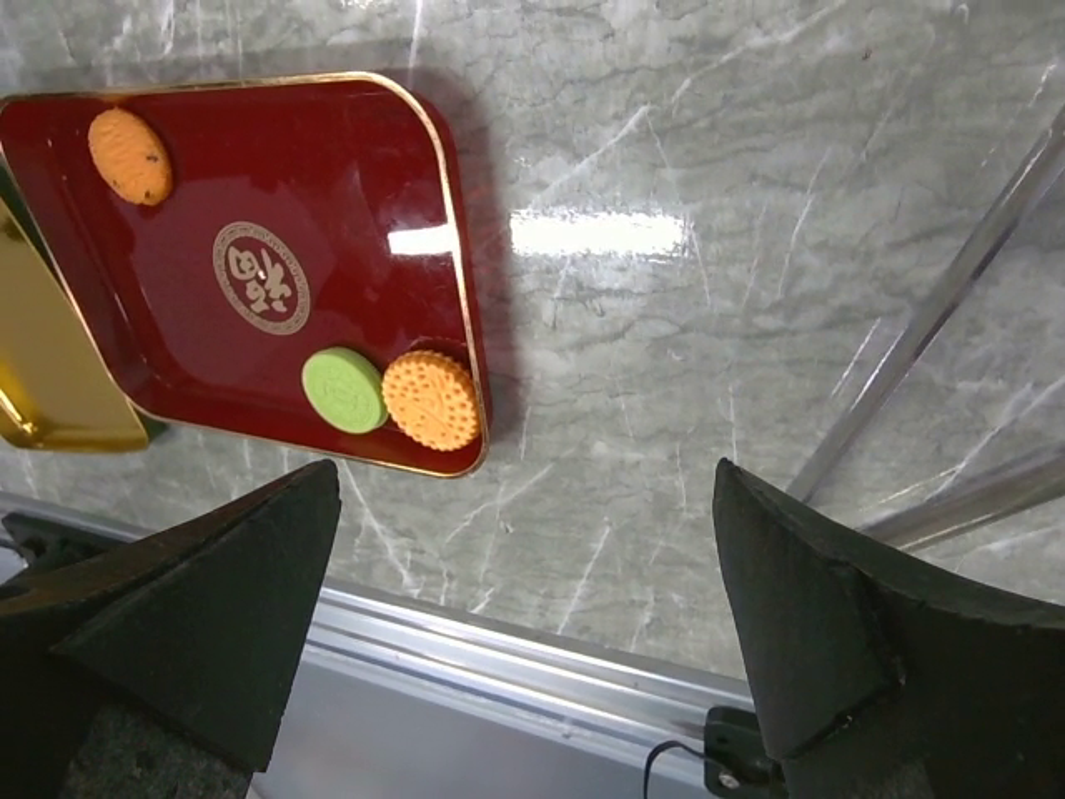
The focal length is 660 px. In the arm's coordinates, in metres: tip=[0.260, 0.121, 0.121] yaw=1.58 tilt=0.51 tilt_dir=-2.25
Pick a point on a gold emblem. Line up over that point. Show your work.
Gold emblem: pixel (262, 278)
Where the gripper would land: (655, 295)
Offset right in the picture ≈ -0.182 m
Offset up in the picture ≈ -0.019 m, ignoring height (the point only appears above the landing spot because of the viewpoint)
Picture right, in the arm's axes = (cos(yaw), sin(yaw)) = (cos(1.58), sin(1.58)) = (-0.009, 1.000)
Picture up, in the arm's axes = (-sin(yaw), cos(yaw)) = (-1.000, -0.009)
Move = offset right × picture right + offset up × picture up = -0.182 × (-0.009, 1.000) + (-0.019) × (-1.000, -0.009) = (0.021, -0.182) m
New position = tip + move = (0.260, 0.121) + (0.021, -0.182) = (0.281, -0.061) m
Distance to move = √(0.021² + (-0.182)²) = 0.183 m
Lined up before moving (within 0.02 m)? 0.183 ≥ 0.02, so no
